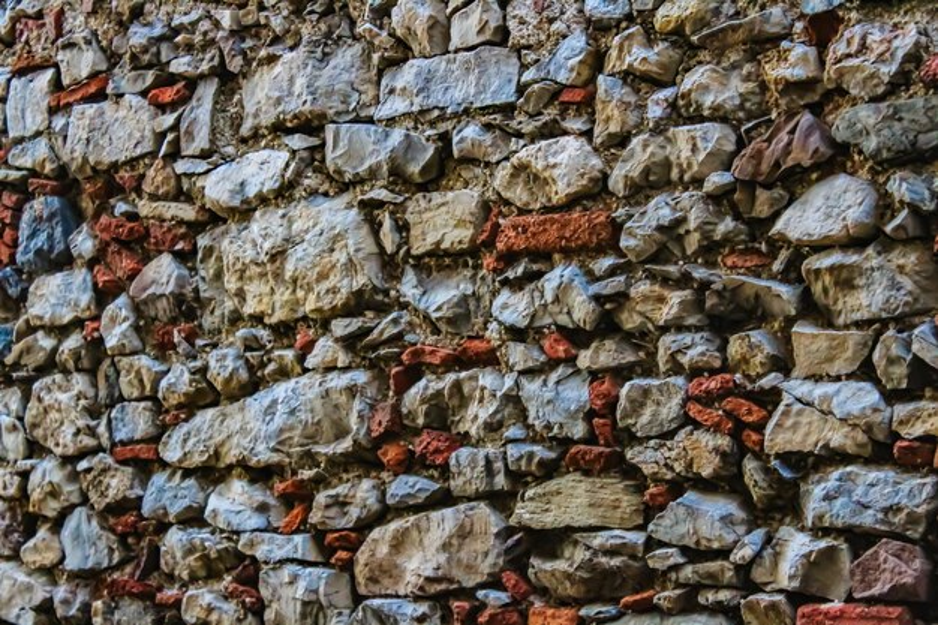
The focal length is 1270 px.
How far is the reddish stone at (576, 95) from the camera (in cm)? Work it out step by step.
Edges: (557, 97), (594, 93)
True span ~ 6.8 cm
Span in the image = sqrt((594 - 557)**2 + (97 - 93)**2) = 37 px
Depth = focal length * true span / span in the image = 1270 * 6.8 / 37 = 233.4 cm
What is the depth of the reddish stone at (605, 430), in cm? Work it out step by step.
Edges: (604, 418), (604, 446)
True span ~ 5.0 cm
Span in the image = 446 - 418 = 28 px
Depth = focal length * true span / span in the image = 1270 * 5.0 / 28 = 226.8 cm
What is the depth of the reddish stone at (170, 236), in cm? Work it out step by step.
Edges: (148, 236), (194, 237)
True span ~ 10.9 cm
Span in the image = sqrt((194 - 148)**2 + (237 - 236)**2) = 46 px
Depth = focal length * true span / span in the image = 1270 * 10.9 / 46 = 300.9 cm
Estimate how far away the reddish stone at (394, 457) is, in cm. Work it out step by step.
Edges: (396, 440), (396, 474)
True span ~ 6.7 cm
Span in the image = 474 - 440 = 34 px
Depth = focal length * true span / span in the image = 1270 * 6.7 / 34 = 250.3 cm
